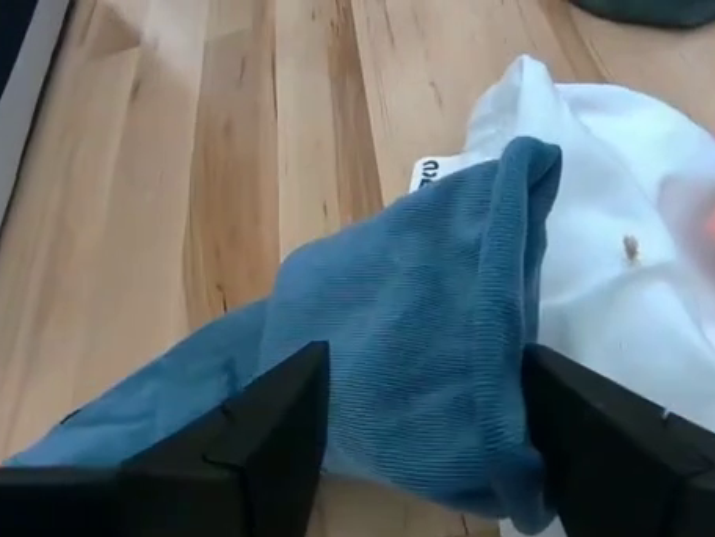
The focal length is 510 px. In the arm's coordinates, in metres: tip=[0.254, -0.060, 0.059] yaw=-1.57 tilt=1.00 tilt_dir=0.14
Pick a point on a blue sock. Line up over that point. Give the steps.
Blue sock: at (410, 339)
Going straight down, the gripper lands at: (429, 376)
Gap right in the picture ≈ -0.002 m
Gap up in the picture ≈ 0.003 m
Picture right, in the arm's axes = (cos(yaw), sin(yaw)) = (cos(-1.57), sin(-1.57)) = (0.001, -1.000)
Picture up, in the arm's axes = (-sin(yaw), cos(yaw)) = (1.000, 0.001)
Move = gap right × picture right + gap up × picture up = -0.002 × (0.001, -1.000) + 0.003 × (1.000, 0.001) = (0.003, 0.002) m
New position = tip + move = (0.254, -0.060) + (0.003, 0.002) = (0.257, -0.058) m
Length of the move = √(0.003² + 0.002²) = 0.004 m
Lined up already (within 0.02 m)? 0.004 < 0.02, so yes
